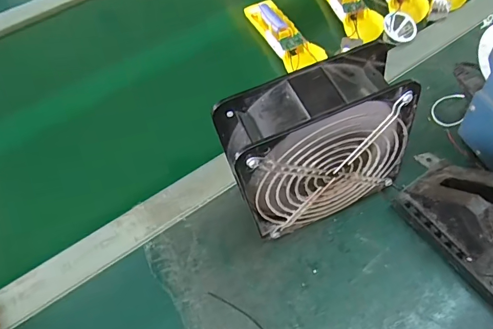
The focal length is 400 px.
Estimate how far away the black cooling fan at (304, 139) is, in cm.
34.9
